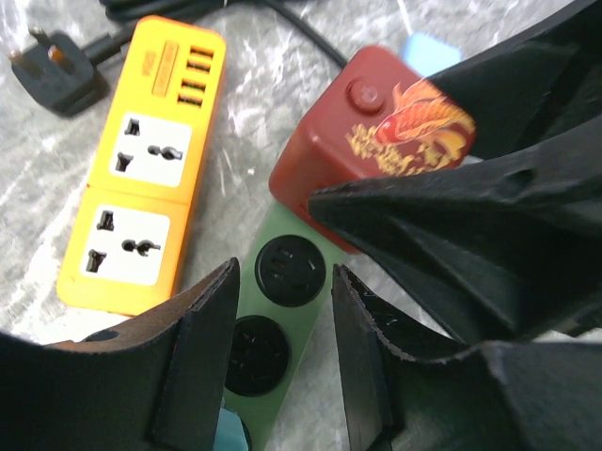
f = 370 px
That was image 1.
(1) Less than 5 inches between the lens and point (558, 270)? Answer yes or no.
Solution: yes
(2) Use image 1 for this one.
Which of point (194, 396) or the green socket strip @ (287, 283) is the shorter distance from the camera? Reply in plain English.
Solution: It's point (194, 396).
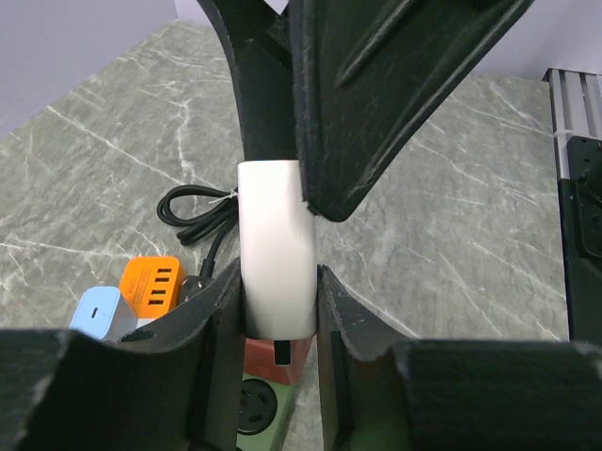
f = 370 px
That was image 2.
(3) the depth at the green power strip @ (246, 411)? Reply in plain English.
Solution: The green power strip @ (246, 411) sits about 10.0 inches away.
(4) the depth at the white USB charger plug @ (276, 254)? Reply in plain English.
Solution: I'd estimate 4.6 inches.
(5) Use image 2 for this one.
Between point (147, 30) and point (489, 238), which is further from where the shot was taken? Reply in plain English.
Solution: Probably point (147, 30).
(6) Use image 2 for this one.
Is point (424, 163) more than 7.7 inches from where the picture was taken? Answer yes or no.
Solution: yes
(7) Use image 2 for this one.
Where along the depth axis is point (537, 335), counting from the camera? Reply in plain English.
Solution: I'd estimate 12.4 inches.
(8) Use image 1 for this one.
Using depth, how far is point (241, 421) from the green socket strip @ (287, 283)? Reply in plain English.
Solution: Around 2.7 inches.
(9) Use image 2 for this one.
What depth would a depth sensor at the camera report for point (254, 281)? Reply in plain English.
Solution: Estimated at 4.7 inches.
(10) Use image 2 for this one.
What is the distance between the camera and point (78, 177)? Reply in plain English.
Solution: Roughly 17.7 inches from the viewpoint.
